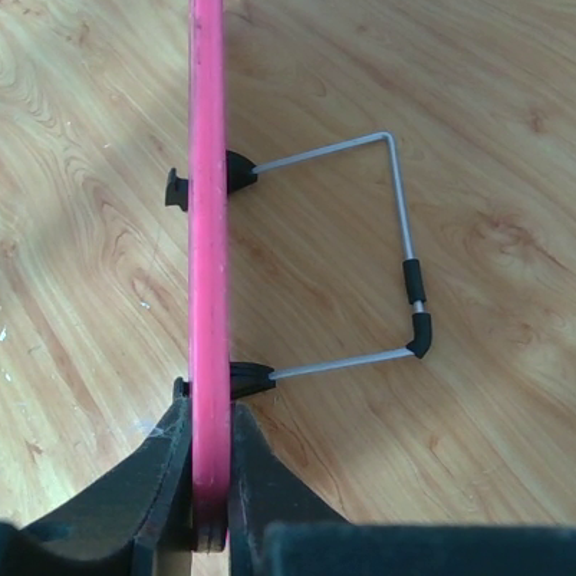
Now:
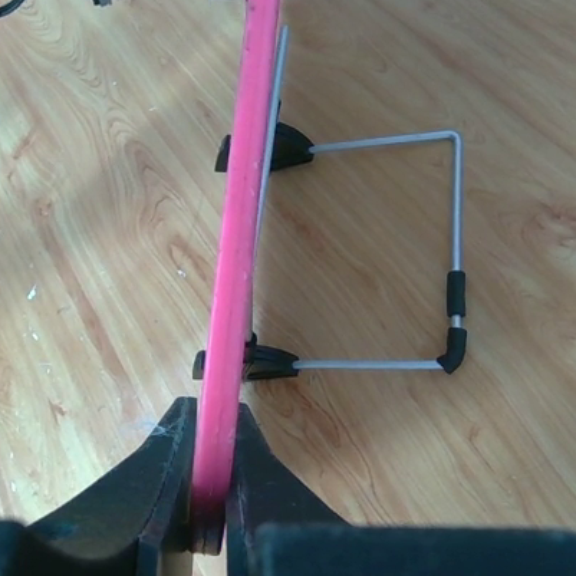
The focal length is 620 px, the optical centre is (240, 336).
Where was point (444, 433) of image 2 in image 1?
[405, 443]
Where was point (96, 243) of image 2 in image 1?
[61, 281]
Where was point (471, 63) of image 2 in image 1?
[405, 82]
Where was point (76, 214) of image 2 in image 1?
[41, 254]
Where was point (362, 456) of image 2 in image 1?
[329, 472]
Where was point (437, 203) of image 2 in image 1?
[382, 219]
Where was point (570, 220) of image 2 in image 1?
[509, 227]
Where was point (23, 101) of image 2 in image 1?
out of view
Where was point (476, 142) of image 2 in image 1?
[415, 158]
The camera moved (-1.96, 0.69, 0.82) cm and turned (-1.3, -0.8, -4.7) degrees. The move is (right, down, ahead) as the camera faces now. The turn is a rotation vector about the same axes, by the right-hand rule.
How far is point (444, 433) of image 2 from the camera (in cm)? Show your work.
Same point in image 1: (405, 443)
Lens distortion: small
With the camera's turn undone = (405, 443) rotated by (1.3, 0.8, 4.7) degrees = (405, 442)
Disparity in x = 405 - 444 = -39 px
Pixels from centre = 405 - 240 = 165 px
Depth = (focal length · move right - pixels from centre · move ahead) / disparity = (620 · (-1.96) - 165 · 0.82) / (-39) = (-1215.2 - 135.3) / (-39) = -1350.5 / (-39) = 34.6 cm
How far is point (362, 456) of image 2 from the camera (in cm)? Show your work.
Same point in image 1: (329, 472)
Lens distortion: small
With the camera's turn undone = (329, 472) rotated by (1.3, 0.8, 4.7) degrees = (327, 465)
Disparity in x = 327 - 362 = -35 px
Pixels from centre = 327 - 240 = 87 px
Depth = (focal length · move right - pixels from centre · move ahead) / disparity = (620 · (-1.96) - 87 · 0.82) / (-35) = (-1215.2 - 71.34) / (-35) = -1286.54 / (-35) = 36.8 cm
